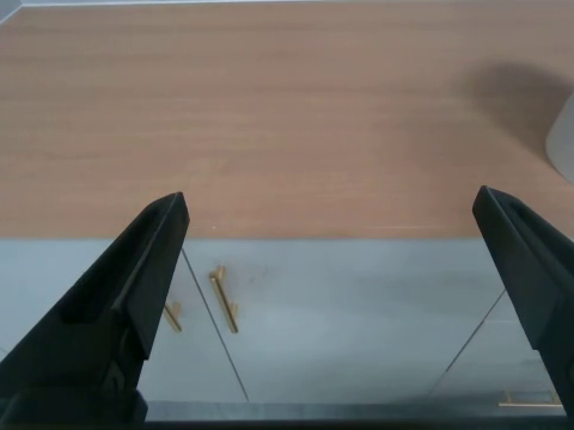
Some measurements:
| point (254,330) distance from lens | 658 mm. |
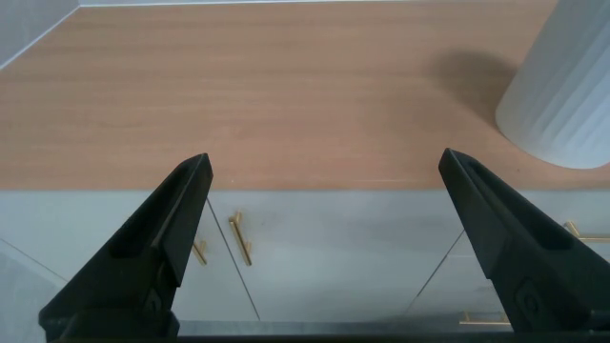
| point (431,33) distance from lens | 674 mm. |
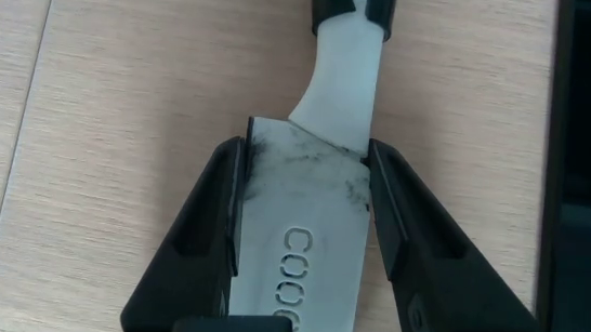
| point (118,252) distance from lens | 149 mm. |
